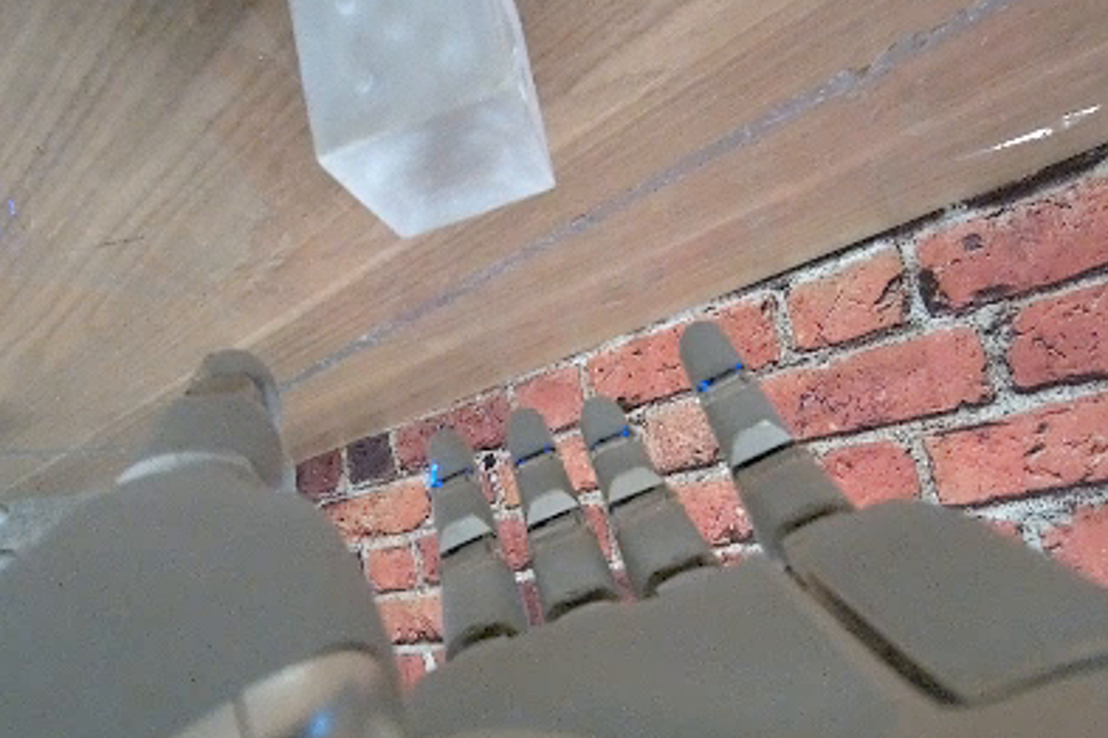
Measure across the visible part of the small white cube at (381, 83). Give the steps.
True span ≈ 5.6 cm
Edge pixels: (304, 101), (524, 51)
Span in the image = √((524 − 304)² + (101 − 51)²) = 226 px
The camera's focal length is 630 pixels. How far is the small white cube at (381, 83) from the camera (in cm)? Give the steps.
Depth = focal length × true span ÷ span in the image = 630 × 5.6 ÷ 226 = 15.6 cm
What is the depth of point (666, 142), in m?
0.29
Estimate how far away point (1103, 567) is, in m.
0.44
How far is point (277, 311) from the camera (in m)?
0.37
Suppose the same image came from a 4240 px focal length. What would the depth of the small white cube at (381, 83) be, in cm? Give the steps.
Depth = focal length × true span ÷ span in the image = 4240 × 5.6 ÷ 226 = 105.1 cm
